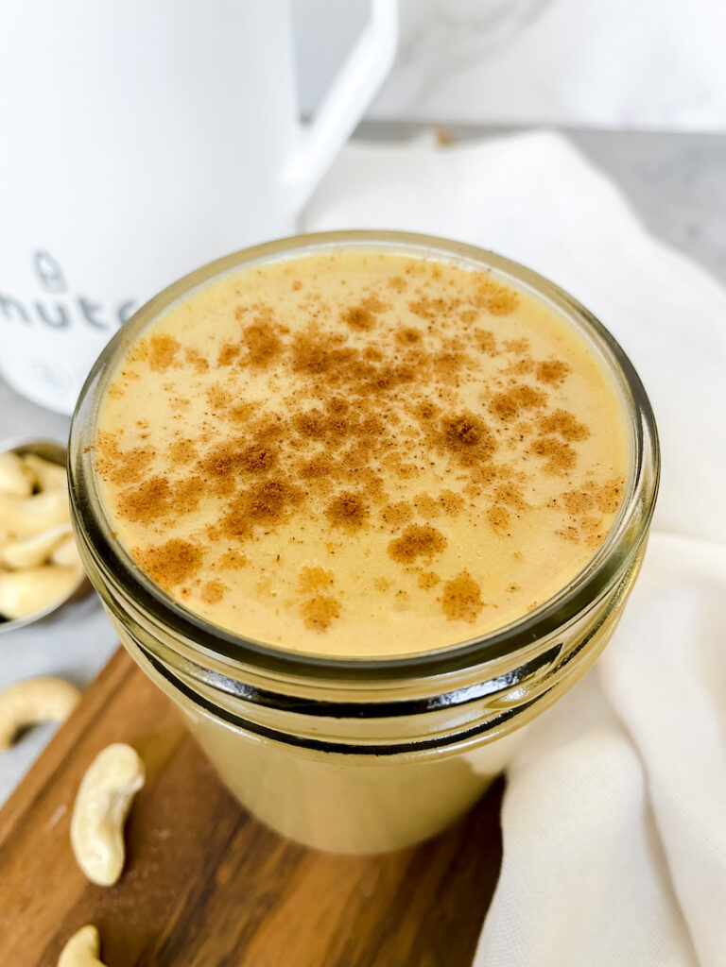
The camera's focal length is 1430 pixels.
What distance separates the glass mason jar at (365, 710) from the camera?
Its depth is about 19.7 cm.
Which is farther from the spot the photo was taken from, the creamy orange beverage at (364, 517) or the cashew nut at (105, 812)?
The more distant is the cashew nut.
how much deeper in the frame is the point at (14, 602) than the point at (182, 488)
Approximately 7.8 cm.
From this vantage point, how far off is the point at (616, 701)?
Around 24.9 cm.
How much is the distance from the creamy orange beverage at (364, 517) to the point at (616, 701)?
It's about 6.6 cm.
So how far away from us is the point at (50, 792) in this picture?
Around 26.1 cm.
